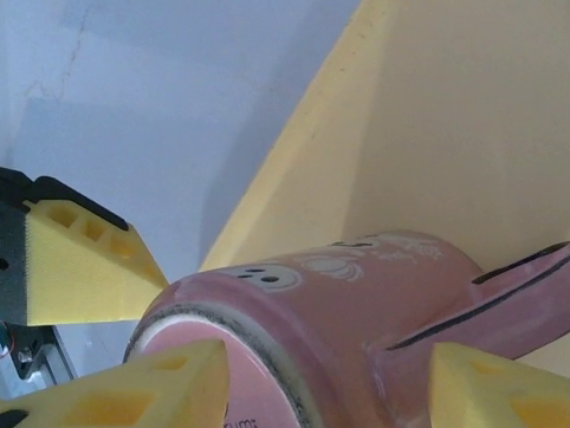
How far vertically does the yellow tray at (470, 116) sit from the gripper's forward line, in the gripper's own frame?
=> Up: 1.7 cm.
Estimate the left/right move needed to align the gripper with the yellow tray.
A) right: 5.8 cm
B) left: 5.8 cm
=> A) right: 5.8 cm
